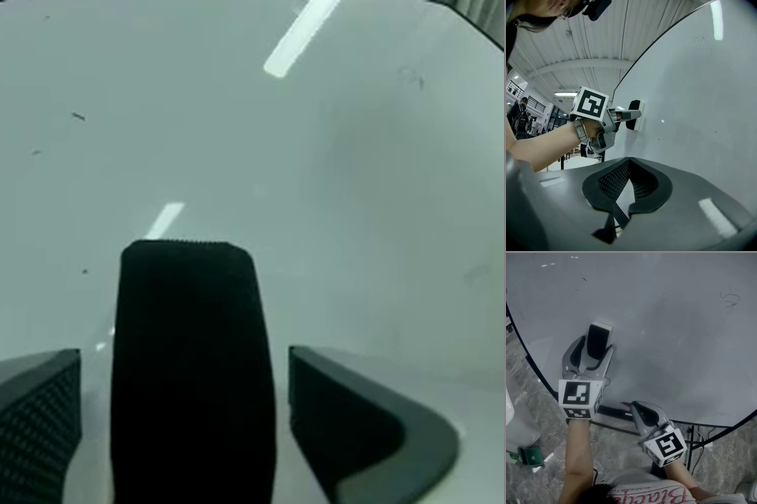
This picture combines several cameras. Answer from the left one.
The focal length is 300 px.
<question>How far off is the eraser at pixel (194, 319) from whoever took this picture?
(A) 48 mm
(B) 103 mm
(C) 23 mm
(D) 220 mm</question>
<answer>B</answer>
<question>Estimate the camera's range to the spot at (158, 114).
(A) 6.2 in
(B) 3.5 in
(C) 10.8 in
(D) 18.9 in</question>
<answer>A</answer>
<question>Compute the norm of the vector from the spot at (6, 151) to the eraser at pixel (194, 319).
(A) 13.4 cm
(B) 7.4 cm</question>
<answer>A</answer>
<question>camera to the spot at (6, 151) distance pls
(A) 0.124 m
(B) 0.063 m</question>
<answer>A</answer>
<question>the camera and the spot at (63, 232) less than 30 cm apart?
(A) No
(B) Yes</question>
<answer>B</answer>
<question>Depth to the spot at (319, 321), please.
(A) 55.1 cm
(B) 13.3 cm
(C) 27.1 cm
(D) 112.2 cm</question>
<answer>B</answer>
